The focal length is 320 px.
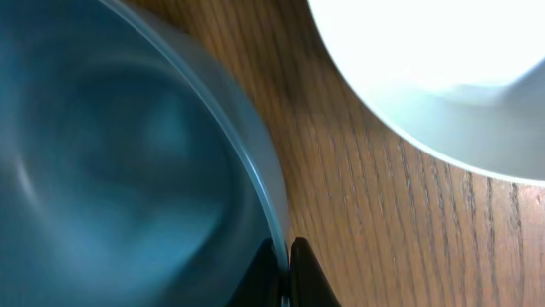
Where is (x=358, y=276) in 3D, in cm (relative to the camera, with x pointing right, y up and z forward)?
(3.9, -5.6, 14.6)

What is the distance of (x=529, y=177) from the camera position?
0.239 ft

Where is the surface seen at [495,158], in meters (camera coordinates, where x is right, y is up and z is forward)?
(0.057, -0.001, 0.080)

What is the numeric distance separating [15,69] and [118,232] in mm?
83

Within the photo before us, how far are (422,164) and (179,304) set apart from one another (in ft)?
0.383

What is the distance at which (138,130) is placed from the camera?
15.0 centimetres

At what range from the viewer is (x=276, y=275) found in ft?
0.237

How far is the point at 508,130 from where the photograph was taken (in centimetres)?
9.6

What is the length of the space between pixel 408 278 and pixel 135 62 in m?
0.149

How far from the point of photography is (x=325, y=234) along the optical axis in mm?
144

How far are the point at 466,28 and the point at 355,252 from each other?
9.9 centimetres

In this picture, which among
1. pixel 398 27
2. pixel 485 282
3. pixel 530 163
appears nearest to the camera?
pixel 530 163

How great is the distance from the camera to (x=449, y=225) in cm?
12.9

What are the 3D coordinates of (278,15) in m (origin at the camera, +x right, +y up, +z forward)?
(0.002, 0.053, 0.122)

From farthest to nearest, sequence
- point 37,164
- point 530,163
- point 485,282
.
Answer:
point 37,164 > point 485,282 > point 530,163

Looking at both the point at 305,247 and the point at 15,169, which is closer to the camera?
the point at 305,247

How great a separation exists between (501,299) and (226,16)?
0.162 meters

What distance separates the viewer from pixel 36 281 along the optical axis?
0.145 m

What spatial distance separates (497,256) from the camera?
127 mm

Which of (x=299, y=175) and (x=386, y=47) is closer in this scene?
(x=386, y=47)

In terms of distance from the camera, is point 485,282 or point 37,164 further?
point 37,164

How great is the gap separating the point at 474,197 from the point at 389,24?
74 mm

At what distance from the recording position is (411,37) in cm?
11.1
